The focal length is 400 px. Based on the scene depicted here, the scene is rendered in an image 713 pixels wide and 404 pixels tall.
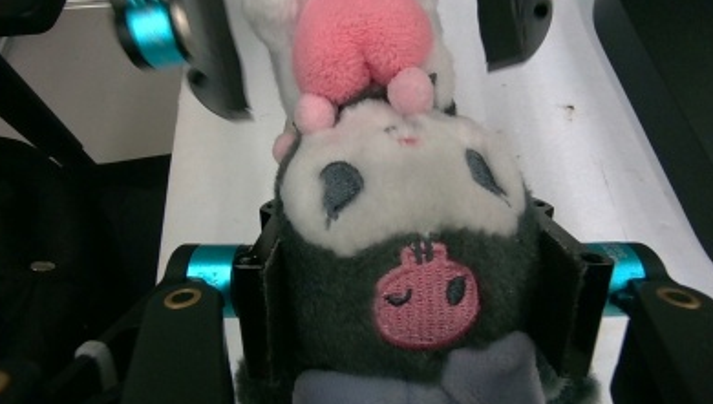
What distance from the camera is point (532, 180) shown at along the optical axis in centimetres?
23.4

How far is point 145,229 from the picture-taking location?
15.57 inches

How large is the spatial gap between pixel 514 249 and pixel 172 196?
0.22 metres

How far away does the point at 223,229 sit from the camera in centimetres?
23.4

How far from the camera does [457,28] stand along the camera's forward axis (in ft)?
0.95

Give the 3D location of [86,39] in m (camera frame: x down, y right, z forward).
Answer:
(-0.478, -0.792, 1.173)

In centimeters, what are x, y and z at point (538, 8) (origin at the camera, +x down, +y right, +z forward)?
(-5.1, 4.8, 10.4)

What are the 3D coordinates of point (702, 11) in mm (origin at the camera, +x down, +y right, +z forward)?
(-133, 243, 277)

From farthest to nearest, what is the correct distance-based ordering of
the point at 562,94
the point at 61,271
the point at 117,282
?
the point at 117,282
the point at 61,271
the point at 562,94

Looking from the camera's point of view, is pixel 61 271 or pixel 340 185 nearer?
pixel 340 185

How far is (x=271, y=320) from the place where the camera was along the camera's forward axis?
0.07 meters

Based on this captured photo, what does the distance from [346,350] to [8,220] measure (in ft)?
1.21

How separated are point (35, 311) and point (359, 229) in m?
0.34

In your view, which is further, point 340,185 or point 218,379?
point 340,185

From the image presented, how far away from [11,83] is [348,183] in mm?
553

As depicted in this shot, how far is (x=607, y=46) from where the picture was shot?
0.27 m

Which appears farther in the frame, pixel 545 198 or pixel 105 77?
pixel 105 77

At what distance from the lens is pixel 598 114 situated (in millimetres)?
250

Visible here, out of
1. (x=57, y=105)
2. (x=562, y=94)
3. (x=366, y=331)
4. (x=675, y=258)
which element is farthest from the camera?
(x=57, y=105)

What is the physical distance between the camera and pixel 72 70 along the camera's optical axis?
1.12 meters

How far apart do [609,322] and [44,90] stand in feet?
4.56

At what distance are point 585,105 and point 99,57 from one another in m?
1.29

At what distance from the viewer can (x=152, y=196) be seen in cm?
42.4
